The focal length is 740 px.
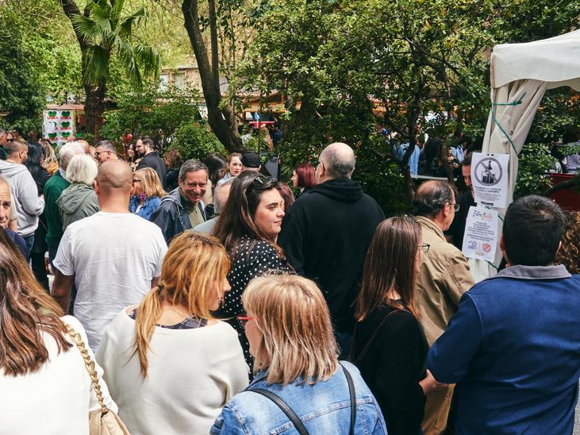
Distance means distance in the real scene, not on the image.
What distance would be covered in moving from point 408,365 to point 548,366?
0.53 meters

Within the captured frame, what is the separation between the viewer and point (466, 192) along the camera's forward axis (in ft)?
22.7

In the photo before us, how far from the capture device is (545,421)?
3052mm

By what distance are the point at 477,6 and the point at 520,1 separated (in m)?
0.45

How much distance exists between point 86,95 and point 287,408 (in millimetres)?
15389

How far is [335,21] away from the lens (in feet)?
29.1

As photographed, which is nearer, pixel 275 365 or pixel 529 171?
pixel 275 365

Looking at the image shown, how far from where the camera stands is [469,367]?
9.98ft

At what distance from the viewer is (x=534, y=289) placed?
2984mm

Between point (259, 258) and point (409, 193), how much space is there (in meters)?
6.71

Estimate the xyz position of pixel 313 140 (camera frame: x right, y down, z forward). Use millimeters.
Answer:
(285, -987, 9516)

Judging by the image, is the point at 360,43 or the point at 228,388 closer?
the point at 228,388

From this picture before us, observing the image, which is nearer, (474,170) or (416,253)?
(416,253)

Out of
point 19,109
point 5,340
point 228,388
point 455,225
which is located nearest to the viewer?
point 5,340

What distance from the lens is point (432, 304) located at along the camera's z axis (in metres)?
3.93

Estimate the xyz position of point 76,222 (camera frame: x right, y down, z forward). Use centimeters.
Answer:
(-123, 3, 415)

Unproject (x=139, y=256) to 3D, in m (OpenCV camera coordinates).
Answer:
(-0.83, 0.22, 4.02)

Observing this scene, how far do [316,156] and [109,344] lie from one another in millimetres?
7171

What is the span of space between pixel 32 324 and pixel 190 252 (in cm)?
78

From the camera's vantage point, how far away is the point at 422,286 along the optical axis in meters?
3.93

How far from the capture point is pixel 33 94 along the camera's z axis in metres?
22.9

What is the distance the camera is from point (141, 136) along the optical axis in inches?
565

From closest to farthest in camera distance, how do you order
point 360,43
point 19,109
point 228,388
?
1. point 228,388
2. point 360,43
3. point 19,109
